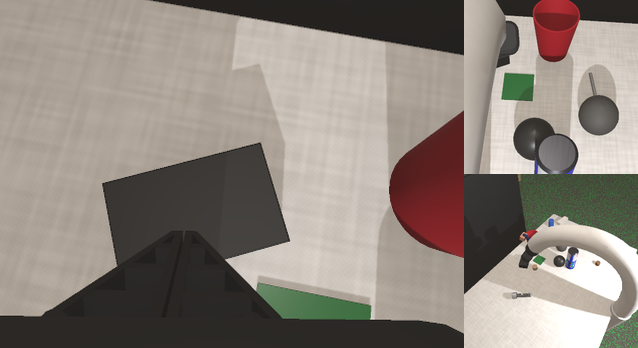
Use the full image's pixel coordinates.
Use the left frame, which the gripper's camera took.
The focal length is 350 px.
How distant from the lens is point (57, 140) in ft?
0.614

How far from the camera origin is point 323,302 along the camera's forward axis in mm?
175

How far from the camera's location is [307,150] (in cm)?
18.9

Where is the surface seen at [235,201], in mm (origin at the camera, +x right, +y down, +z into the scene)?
(2, 12, 155)

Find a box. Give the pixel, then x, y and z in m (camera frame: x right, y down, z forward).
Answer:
[199, 202], at (-0.015, 0.013, 0.155)

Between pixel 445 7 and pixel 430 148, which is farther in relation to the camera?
pixel 445 7

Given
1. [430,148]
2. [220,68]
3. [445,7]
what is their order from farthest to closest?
[445,7] > [220,68] > [430,148]

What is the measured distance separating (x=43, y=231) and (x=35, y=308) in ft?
0.120

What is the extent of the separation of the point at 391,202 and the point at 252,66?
0.106 m

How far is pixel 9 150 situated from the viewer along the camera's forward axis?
0.609ft

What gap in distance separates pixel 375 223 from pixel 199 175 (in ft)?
0.316

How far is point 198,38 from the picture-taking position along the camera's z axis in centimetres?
19.9

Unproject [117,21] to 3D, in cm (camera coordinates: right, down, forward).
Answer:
(-6.9, -9.1, 20.0)

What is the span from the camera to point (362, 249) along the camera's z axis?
18.1 cm

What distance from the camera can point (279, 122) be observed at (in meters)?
0.191

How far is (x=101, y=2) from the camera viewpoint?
201mm
